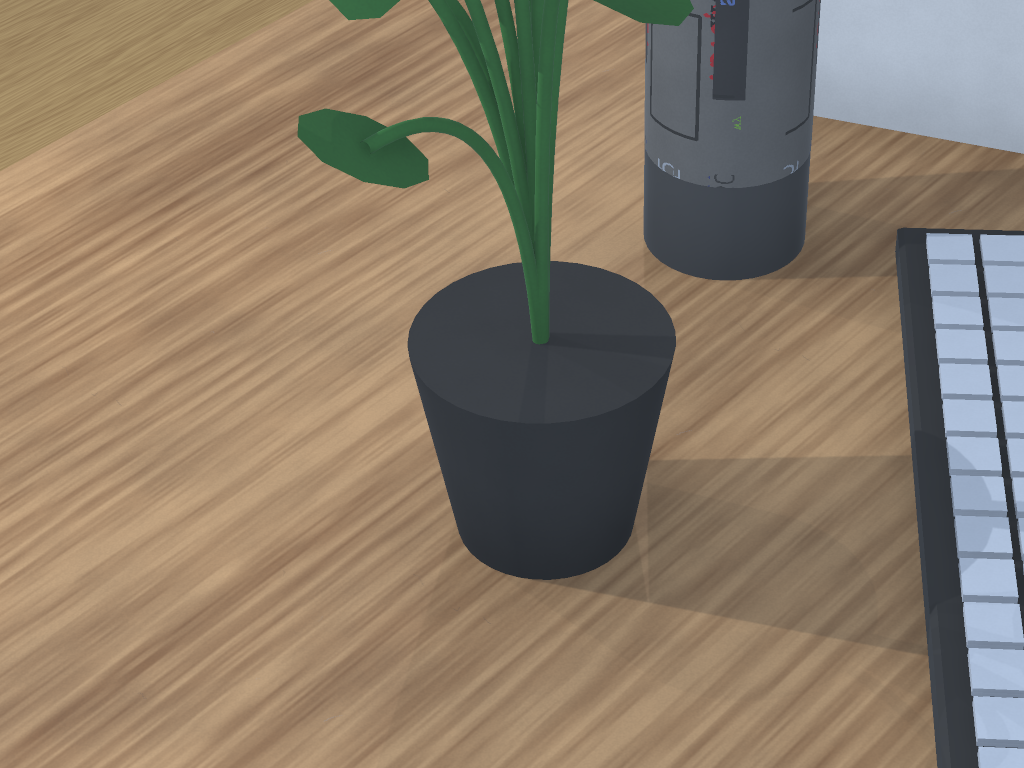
checking depth order, pixel <479, 274> or pixel <573, 253> nearer the camera?
pixel <479, 274>
Does pixel <479, 88> lie beyond 80 cm of the camera?
no
For pixel <594, 311> and pixel <142, 25>, which is farther from the camera?
pixel <142, 25>
How far does pixel <479, 88> sit from pixel <375, 311>? (in cm)
20.2 cm
In terms of depth, which comes first from the camera: pixel <375, 311> or pixel <444, 477>?
pixel <444, 477>
How far does pixel <573, 253> sit from pixel <479, 274>? (in cm)
13.8 cm
How far off is pixel <142, 25> from pixel <444, 477>? (in cm)
181.7 cm
